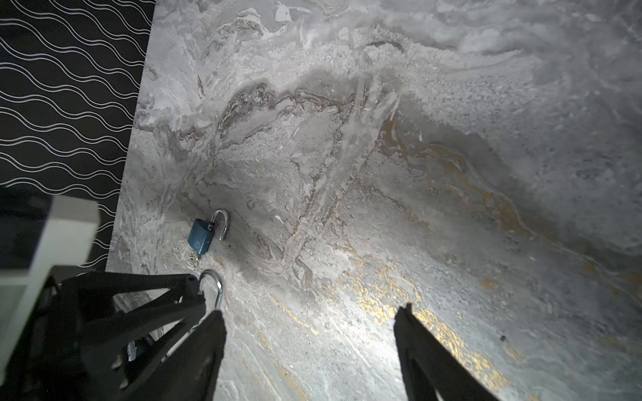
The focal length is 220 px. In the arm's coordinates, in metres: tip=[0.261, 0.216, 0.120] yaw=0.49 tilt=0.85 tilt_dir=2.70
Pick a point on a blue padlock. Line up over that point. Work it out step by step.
Blue padlock: at (201, 234)
Spot straight below the gripper: (383, 281)
Error right in the picture ≈ -0.244 m
Error up in the picture ≈ 0.040 m
Picture right, in the arm's axes = (cos(yaw), sin(yaw)) = (cos(0.49), sin(0.49)) = (0.882, 0.471)
Picture up, in the arm's axes = (-sin(yaw), cos(yaw)) = (-0.471, 0.882)
Move = error right × picture right + error up × picture up = -0.244 × (0.882, 0.471) + 0.040 × (-0.471, 0.882) = (-0.234, -0.080) m
New position = tip + move = (0.261, 0.216) + (-0.234, -0.080) = (0.027, 0.136) m
Length of the move = √((-0.234)² + (-0.080)²) = 0.247 m
Lined up before the move (within 0.02 m)? 0.247 ≥ 0.02, so no
